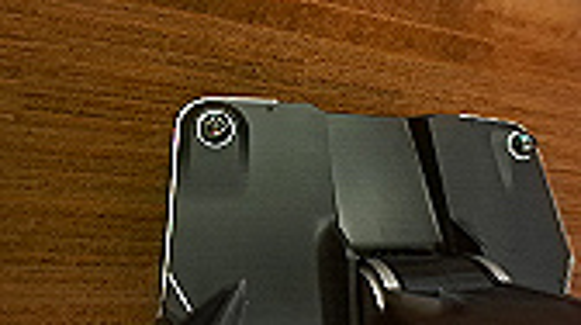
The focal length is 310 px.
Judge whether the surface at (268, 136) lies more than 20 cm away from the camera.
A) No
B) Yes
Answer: B
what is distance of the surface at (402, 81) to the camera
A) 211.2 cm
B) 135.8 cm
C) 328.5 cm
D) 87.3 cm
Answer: D
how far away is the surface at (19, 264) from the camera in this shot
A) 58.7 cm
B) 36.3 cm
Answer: A
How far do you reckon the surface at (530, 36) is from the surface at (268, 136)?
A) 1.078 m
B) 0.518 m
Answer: A
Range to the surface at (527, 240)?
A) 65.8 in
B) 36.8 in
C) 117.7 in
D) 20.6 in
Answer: D
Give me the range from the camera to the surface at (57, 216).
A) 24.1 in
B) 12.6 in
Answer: A
